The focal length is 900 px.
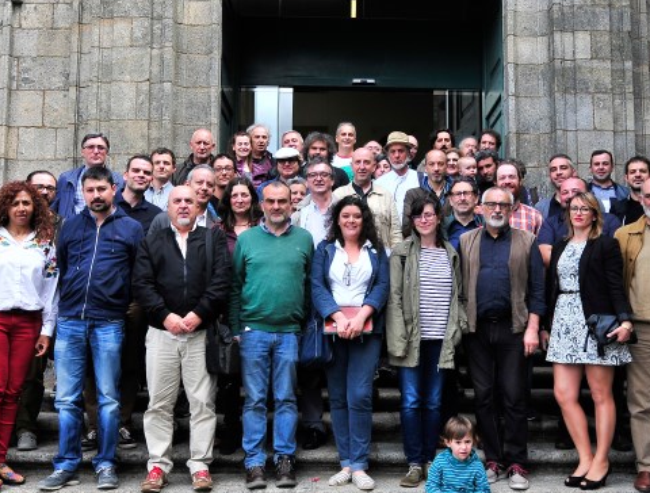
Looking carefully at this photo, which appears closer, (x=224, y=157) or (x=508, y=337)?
(x=508, y=337)

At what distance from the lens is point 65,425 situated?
5874 millimetres

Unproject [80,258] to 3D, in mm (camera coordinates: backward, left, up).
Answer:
(-5996, 1643, -78)

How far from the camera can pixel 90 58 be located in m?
9.35

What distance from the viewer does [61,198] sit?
24.3 ft

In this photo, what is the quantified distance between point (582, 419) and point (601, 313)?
725 mm

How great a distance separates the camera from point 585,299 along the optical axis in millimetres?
6136

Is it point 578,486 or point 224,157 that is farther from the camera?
point 224,157

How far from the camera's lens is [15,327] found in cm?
598

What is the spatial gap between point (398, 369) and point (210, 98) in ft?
13.9

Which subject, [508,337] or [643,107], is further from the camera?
[643,107]

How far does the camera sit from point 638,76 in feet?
32.4

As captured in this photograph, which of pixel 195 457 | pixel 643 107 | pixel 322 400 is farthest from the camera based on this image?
pixel 643 107

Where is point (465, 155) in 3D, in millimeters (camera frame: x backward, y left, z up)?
(-8001, -1237, 810)

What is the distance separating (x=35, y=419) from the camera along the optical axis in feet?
22.1

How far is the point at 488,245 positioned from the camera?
20.8 feet

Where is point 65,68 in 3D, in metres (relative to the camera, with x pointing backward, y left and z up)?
(-9.51, 2.79, 1.91)

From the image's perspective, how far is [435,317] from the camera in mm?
6164

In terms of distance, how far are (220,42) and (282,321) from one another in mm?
4604

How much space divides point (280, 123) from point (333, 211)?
560 cm

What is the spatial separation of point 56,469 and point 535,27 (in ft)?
22.7

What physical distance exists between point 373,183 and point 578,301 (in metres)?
1.89

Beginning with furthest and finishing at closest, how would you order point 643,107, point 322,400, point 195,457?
point 643,107 → point 322,400 → point 195,457
